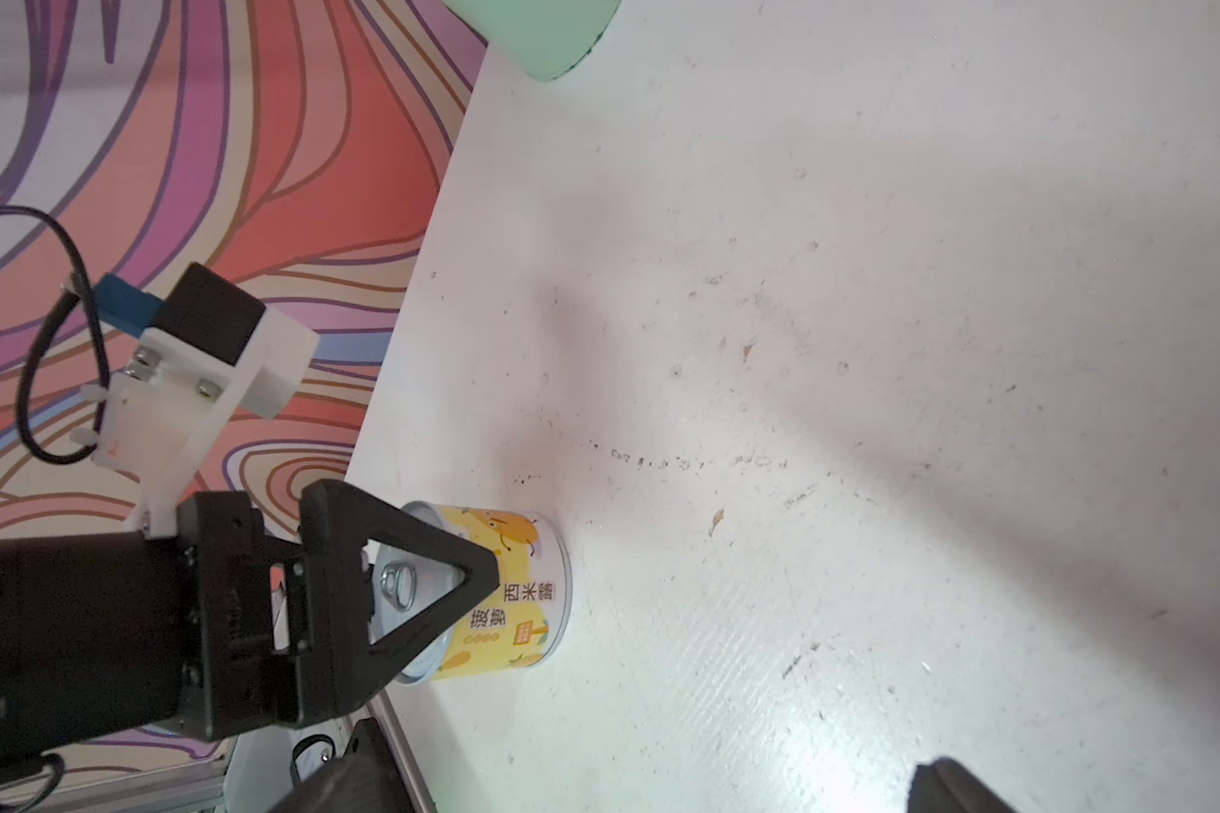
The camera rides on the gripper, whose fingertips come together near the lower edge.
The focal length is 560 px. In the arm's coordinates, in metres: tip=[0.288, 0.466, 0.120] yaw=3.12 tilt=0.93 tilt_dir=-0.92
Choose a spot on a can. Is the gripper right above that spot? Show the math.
Can: at (509, 633)
Going straight down, the gripper lands at: (869, 708)
Error right in the picture ≈ -0.146 m
Error up in the picture ≈ 0.018 m
Picture right, in the arm's axes = (cos(yaw), sin(yaw)) = (cos(3.12), sin(3.12)) = (-1.000, 0.022)
Picture up, in the arm's axes = (-sin(yaw), cos(yaw)) = (-0.022, -1.000)
Move = error right * picture right + error up * picture up = -0.146 * (-1.000, 0.022) + 0.018 * (-0.022, -1.000) = (0.146, -0.021) m
Target = tip + move = (0.288, 0.466) + (0.146, -0.021) = (0.434, 0.445) m
Distance to move = sqrt(0.146^2 + (-0.021)^2) = 0.148 m
Lined up (within 0.02 m)? 0.148 >= 0.02, so no
